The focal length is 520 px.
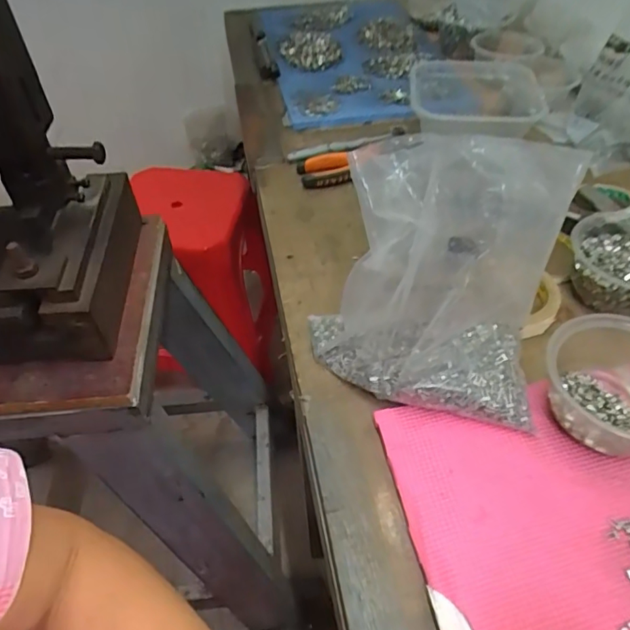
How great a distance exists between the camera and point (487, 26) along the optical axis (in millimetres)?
892

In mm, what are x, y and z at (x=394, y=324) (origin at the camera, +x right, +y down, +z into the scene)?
(71, 9, 457)

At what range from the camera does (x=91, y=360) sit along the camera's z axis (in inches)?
21.33

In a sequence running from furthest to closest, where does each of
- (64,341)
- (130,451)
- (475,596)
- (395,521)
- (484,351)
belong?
(130,451) > (64,341) > (484,351) > (395,521) > (475,596)

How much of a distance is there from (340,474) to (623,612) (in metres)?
0.21

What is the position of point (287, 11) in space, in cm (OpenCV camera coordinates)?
(-5.4, -59.4, 100.9)

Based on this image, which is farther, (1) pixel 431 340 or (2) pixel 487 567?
(1) pixel 431 340

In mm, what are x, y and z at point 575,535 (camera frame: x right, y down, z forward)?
(186, 158, 369)

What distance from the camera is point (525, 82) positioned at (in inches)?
27.96

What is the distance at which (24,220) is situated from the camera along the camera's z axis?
494mm

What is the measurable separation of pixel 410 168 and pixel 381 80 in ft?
1.72

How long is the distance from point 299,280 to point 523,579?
1.122ft

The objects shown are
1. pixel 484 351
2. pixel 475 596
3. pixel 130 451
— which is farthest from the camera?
pixel 130 451

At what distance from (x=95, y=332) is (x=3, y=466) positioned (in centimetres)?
23.0

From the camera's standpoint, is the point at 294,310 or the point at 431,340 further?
the point at 294,310

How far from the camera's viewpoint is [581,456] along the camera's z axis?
40.7 cm

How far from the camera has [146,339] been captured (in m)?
0.58

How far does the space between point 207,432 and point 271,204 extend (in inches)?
29.14

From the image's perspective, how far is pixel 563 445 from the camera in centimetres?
41.3

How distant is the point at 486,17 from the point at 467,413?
772 millimetres

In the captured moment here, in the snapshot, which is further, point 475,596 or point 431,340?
point 431,340

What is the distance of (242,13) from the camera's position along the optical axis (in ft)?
3.35

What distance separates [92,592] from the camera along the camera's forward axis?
1.049ft
